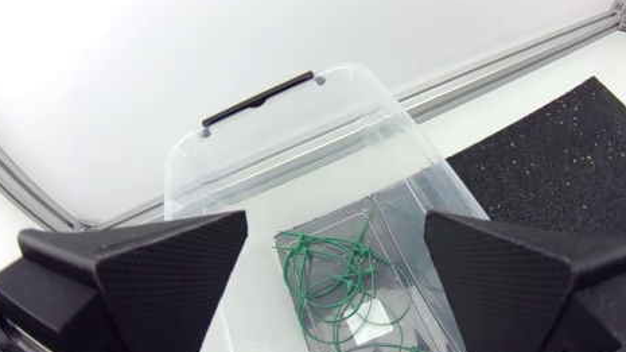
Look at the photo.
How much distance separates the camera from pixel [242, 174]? around 31.1 cm
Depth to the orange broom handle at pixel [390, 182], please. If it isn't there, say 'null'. null
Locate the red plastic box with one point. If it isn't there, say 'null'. null
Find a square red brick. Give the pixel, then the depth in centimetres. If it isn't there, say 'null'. null
